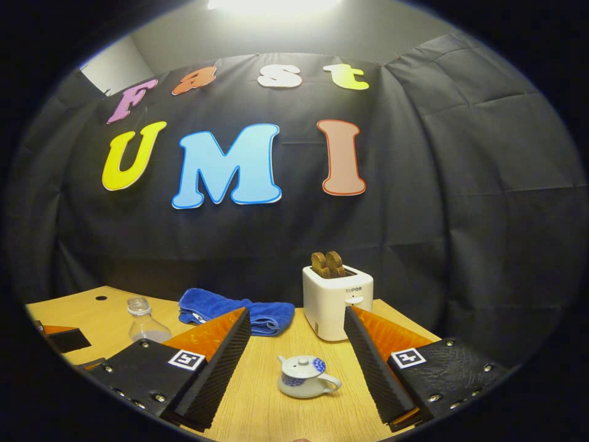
How far into the scene is point x=393, y=146, counting from the camera?
(A) 640 mm
(B) 377 mm

A

How far into the scene is point x=338, y=184, counting from the camera?
(A) 382 mm
(B) 145 mm
(C) 236 mm
(D) 621 mm

D

How far into the scene is point x=338, y=135, counting from the camera?
(A) 1225 mm
(B) 627 mm

B

